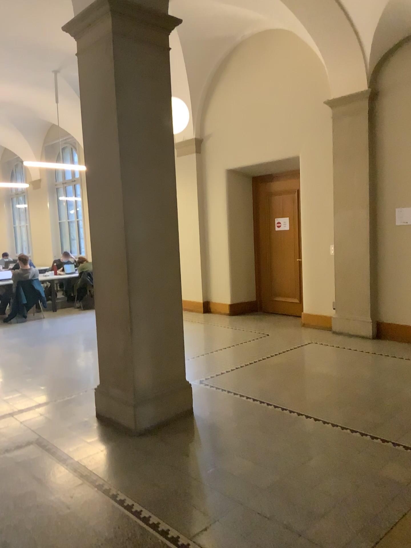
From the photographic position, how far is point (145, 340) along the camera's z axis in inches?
144

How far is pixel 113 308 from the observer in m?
3.67

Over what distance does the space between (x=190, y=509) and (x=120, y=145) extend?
250cm

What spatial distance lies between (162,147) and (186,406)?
7.13 feet

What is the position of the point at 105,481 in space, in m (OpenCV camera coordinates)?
(-0.64, 1.38, 2.96)

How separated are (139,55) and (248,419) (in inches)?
120

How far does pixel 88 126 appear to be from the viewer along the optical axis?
3697 millimetres

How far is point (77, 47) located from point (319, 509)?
12.3ft

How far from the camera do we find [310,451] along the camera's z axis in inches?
126

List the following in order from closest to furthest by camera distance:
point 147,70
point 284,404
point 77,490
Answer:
1. point 77,490
2. point 147,70
3. point 284,404

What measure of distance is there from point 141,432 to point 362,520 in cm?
177

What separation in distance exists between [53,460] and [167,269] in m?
1.64

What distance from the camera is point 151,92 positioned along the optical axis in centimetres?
361

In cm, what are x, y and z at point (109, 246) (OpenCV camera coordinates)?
(-75, -17, 359)

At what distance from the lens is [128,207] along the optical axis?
355 cm

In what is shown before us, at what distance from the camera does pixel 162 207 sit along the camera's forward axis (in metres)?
3.69

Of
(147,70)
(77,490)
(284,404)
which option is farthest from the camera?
(284,404)

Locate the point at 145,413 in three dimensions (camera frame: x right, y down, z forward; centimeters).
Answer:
(-47, 115, 362)

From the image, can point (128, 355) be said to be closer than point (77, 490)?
No

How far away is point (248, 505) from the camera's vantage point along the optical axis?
2621 mm

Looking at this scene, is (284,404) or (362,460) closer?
(362,460)

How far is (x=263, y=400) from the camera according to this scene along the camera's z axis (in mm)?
4234

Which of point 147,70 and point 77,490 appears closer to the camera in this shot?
point 77,490
